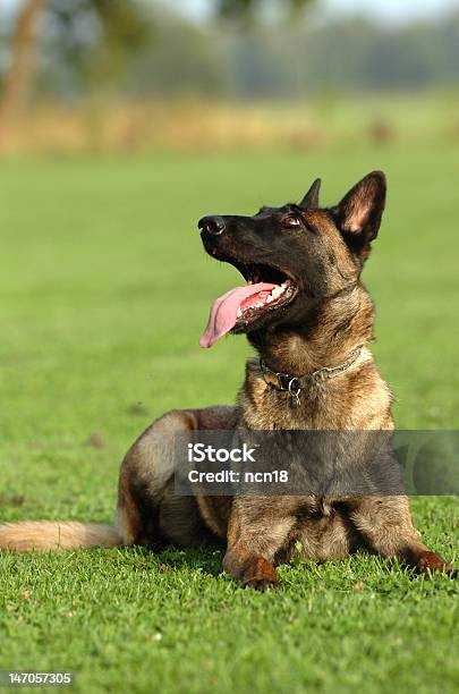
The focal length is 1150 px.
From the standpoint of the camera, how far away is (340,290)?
5434mm

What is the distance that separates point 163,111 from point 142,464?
50584mm

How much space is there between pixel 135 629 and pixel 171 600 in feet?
1.35

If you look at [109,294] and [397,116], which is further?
[397,116]

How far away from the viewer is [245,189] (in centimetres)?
3519

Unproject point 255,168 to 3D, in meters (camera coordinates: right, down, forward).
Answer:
(0.98, -6.70, 43.00)

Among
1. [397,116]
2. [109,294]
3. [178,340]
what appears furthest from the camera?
[397,116]

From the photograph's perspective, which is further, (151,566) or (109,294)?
(109,294)

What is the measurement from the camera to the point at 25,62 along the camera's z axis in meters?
61.8

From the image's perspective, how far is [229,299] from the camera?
518 cm

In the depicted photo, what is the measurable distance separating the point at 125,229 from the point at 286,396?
25.8 meters

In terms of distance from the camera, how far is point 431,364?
498 inches

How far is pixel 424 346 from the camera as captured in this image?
1383 centimetres

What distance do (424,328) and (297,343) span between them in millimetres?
10122

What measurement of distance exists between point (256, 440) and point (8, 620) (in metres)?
1.43

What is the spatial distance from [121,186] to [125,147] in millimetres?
14322

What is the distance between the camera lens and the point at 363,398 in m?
5.39

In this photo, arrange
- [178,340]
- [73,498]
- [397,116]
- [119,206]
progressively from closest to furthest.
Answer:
[73,498] < [178,340] < [119,206] < [397,116]

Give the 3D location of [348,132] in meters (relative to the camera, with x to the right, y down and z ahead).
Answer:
(5.93, -10.70, 57.09)

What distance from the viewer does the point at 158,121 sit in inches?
2156

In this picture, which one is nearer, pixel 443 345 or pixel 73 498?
pixel 73 498

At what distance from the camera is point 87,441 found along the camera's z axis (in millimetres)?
9273

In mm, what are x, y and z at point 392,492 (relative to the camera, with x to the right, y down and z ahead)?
(734, 655, 5152)
